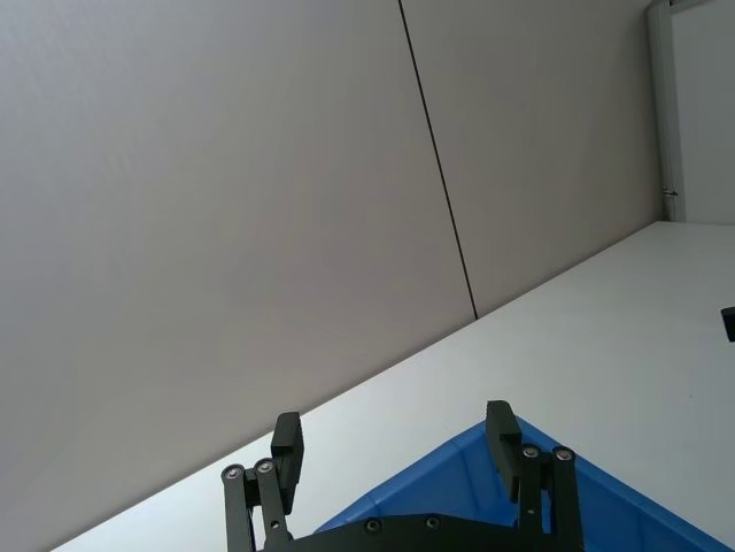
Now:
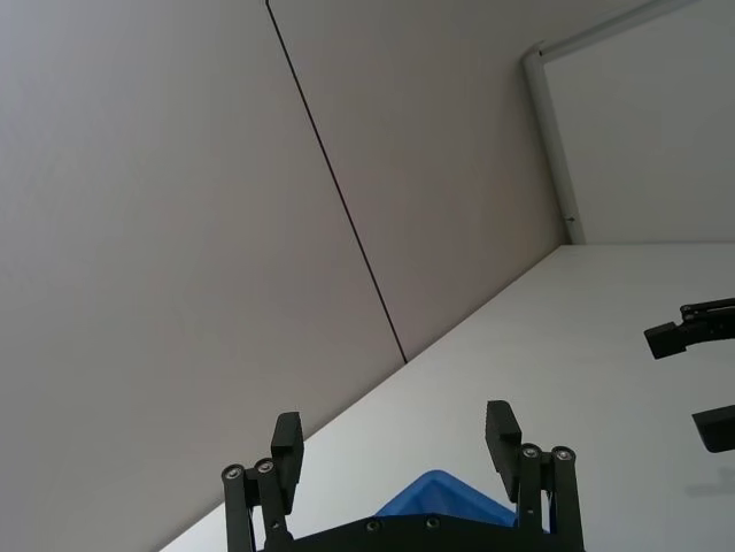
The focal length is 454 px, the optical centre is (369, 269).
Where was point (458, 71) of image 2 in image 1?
[572, 20]
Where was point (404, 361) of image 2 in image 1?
[475, 317]
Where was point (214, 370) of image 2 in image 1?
[295, 299]
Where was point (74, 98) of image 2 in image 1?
[193, 22]
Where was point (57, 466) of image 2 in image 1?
[156, 362]
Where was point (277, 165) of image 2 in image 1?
[374, 105]
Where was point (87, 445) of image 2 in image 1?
[181, 349]
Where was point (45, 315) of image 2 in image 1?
[155, 226]
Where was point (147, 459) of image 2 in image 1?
[230, 370]
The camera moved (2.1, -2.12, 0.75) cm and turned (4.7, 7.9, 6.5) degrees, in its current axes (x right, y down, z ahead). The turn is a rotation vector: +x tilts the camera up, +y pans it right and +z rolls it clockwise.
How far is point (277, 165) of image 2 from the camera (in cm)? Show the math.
In image 1: (374, 105)
Lens distortion: small
With the camera's turn undone = (374, 105) rotated by (-4.7, -7.9, -6.5) degrees = (296, 148)
Parallax in x = 296 - 277 = 19 px
Pixels from centre = 296 - 369 = -73 px
Depth = (focal length × move right - pixels from centre × move ahead) / parallax = (454 × 2.1 - (-73) × 0.75) / 19 = (953.4 - (-54.75)) / 19 = 1008.15 / 19 = 53.1 cm
